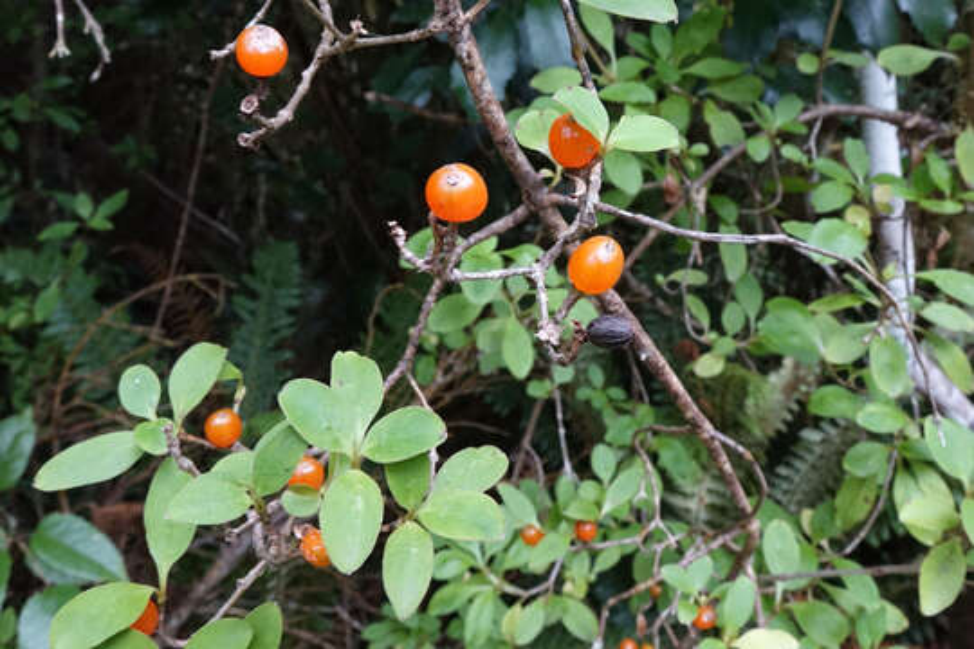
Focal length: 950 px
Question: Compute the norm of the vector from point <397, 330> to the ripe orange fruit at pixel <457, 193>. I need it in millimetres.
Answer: 317

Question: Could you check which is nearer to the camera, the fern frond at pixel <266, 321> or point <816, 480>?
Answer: point <816, 480>

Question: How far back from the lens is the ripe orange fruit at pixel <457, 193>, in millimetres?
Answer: 172

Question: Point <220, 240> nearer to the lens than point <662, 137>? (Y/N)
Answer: N

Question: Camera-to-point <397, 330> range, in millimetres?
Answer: 485

